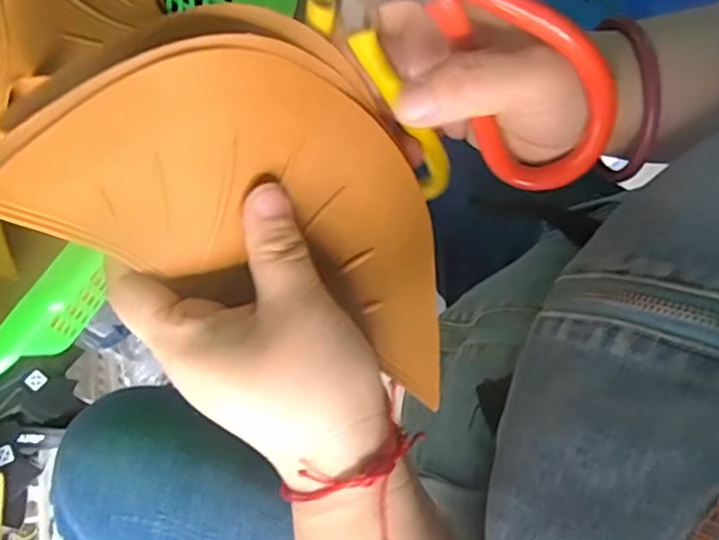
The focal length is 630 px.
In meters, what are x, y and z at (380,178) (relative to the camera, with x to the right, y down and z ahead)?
(0.009, -0.038, 0.263)

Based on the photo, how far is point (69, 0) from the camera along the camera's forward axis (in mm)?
359

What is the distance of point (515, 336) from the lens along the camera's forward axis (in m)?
0.32

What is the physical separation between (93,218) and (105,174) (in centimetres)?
1.6

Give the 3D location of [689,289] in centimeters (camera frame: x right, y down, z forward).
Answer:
(11.0, 0.7, 20.9)

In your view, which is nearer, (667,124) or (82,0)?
(667,124)

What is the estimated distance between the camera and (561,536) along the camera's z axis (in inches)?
7.61

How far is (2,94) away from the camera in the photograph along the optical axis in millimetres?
322

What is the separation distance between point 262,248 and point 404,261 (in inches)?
2.28

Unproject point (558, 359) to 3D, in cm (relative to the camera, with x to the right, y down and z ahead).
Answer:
(7.6, 3.4, 23.9)

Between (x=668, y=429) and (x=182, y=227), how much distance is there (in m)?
0.18

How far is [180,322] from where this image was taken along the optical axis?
0.22m

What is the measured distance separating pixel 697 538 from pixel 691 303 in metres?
0.07

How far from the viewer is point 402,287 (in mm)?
250

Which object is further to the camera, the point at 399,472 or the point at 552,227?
the point at 552,227

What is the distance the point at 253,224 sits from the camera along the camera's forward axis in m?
0.23

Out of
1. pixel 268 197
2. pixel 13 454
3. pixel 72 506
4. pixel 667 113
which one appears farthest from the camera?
pixel 13 454

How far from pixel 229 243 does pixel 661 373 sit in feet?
0.52

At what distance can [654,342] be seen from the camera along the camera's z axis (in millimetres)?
209

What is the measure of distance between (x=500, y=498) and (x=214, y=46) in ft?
0.64

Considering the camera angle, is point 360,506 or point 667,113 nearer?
point 360,506

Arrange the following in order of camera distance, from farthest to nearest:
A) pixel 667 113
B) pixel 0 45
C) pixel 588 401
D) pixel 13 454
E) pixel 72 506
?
pixel 13 454
pixel 72 506
pixel 0 45
pixel 667 113
pixel 588 401

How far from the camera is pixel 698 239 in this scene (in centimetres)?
22.3
